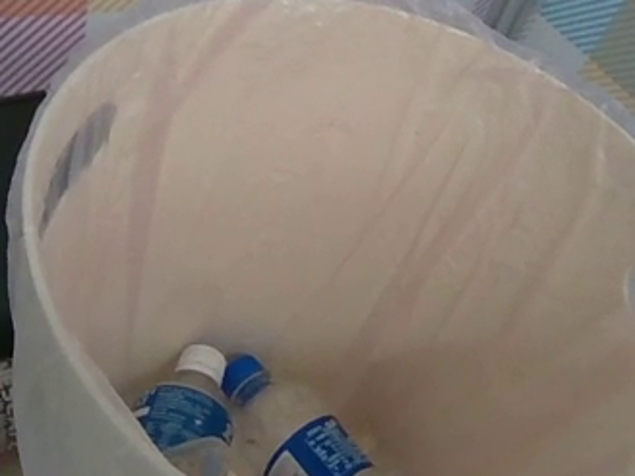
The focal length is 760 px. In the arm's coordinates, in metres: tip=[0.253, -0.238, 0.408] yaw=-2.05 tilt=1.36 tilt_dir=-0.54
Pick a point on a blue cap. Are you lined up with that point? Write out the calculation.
Blue cap: pixel (242, 366)
Where the gripper would land if it went straight down: below the image
Gap right in the image ~ 0.057 m
Gap up in the image ~ 0.250 m
Image right, in the arm's axes = (cos(yaw), sin(yaw)) = (cos(-2.05), sin(-2.05)) = (-0.461, -0.887)
Image up, in the arm's axes = (-sin(yaw), cos(yaw)) = (0.887, -0.461)
Move = gap right * image right + gap up * image up = 0.057 * (-0.461, -0.887) + 0.250 * (0.887, -0.461) = (0.195, -0.166) m
Target = tip + move = (0.253, -0.238) + (0.195, -0.166) = (0.448, -0.404) m
Distance to move = sqrt(0.195**2 + (-0.166)**2) = 0.256 m
Lined up (within 0.02 m)? 0.256 >= 0.02, so no
